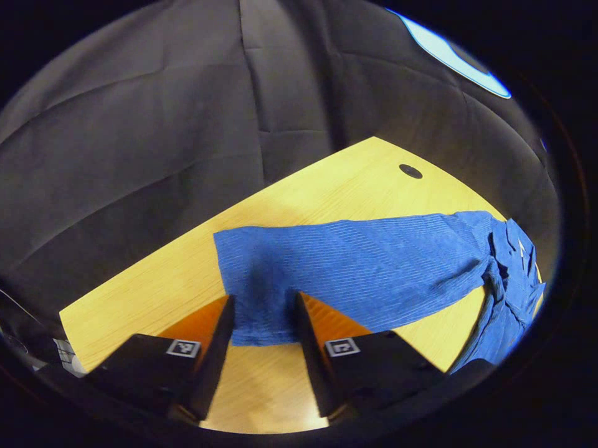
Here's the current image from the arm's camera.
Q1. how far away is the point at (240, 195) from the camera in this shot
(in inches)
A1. 26.5 in

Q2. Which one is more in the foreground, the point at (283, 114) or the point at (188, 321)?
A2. The point at (188, 321)

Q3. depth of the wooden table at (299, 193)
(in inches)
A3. 11.3 in

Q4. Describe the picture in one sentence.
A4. A wide-angle gripper view shows a blue garment laid out on a light wooden table, with dark fabric hung behind it.

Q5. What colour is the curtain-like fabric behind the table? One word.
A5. Black

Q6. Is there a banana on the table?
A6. No, there's no banana on the table.

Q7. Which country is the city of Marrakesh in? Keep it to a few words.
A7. It's in Morocco

